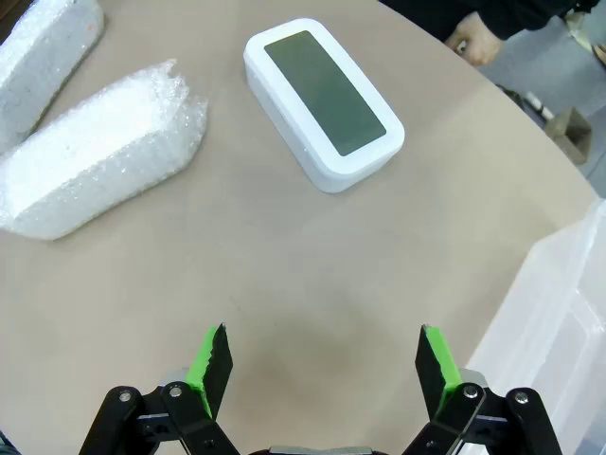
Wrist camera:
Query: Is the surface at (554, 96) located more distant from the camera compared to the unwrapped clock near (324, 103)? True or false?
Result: true
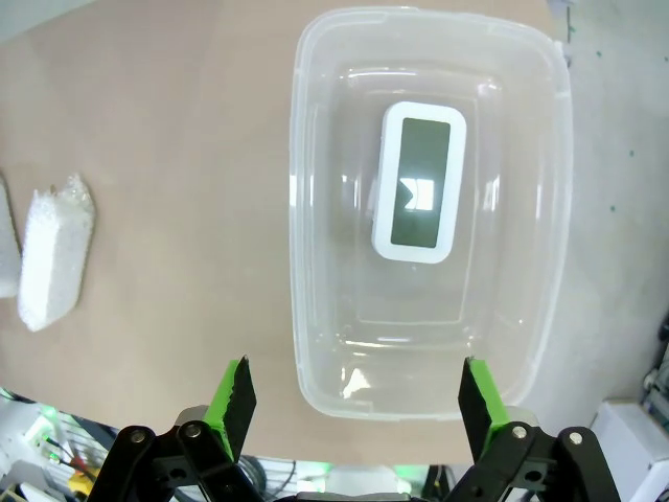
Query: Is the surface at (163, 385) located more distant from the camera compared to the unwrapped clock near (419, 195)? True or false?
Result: true
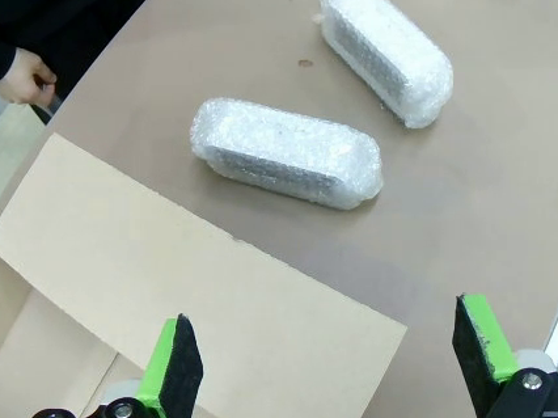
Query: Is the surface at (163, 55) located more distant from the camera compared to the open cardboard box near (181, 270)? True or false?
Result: true
